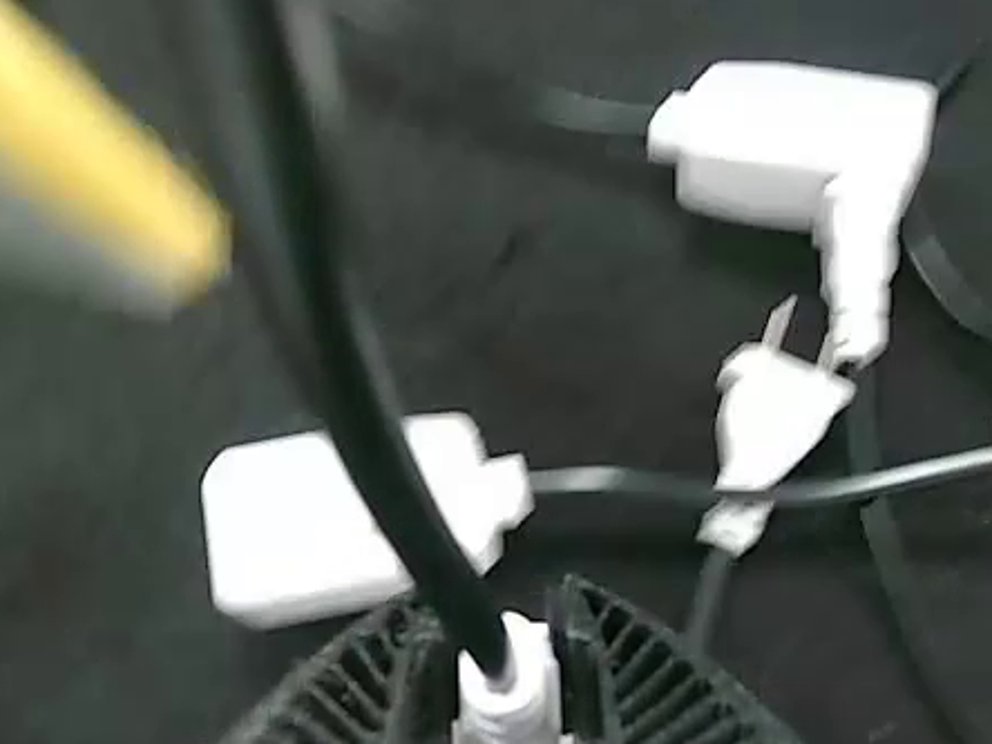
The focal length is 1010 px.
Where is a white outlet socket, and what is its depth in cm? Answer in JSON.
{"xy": [322, 535], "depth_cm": 18.3}
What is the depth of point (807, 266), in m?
0.230
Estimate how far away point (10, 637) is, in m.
0.196
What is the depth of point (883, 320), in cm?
22.5
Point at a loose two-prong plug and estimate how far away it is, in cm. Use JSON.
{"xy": [780, 407], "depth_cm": 20.5}
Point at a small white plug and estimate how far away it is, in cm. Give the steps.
Pixel: (506, 736)
Opposite edges: (452, 722), (561, 722)
Apparent size = 561 - 452 = 109 px
True size ≈ 1.4 cm
Depth = focal length * true size / apparent size = 1010 * 1.4 / 109 = 13.0 cm
